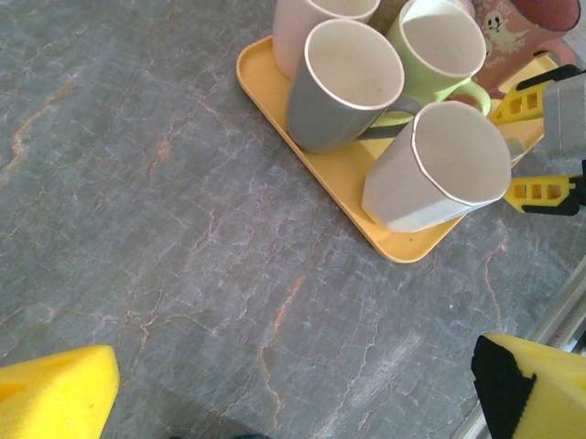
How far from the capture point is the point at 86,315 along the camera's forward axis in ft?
0.888

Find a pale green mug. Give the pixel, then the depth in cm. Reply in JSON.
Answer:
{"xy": [439, 46], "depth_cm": 33.6}

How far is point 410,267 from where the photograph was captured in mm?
350

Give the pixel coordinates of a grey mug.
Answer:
(330,91)

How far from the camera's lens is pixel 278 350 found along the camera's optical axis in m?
0.298

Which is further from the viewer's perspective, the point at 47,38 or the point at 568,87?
the point at 47,38

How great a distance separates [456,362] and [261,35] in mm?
384

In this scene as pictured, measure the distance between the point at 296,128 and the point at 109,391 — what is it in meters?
0.262

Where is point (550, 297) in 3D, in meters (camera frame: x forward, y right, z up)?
(0.380, 0.280, -0.083)

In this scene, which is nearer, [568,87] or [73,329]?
[568,87]

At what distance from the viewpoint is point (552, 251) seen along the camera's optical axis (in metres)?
0.399

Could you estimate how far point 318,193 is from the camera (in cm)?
34.8

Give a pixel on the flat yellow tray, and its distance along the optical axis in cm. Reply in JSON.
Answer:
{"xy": [394, 250], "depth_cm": 34.5}

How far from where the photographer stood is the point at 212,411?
27.3 cm

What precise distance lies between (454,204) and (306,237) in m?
0.133

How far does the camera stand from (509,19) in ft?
1.047

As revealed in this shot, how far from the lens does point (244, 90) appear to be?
0.346 m

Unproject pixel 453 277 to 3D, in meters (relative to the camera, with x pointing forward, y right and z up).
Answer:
(0.358, 0.165, -0.057)

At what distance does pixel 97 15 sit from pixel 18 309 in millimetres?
277

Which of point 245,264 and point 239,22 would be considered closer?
point 245,264
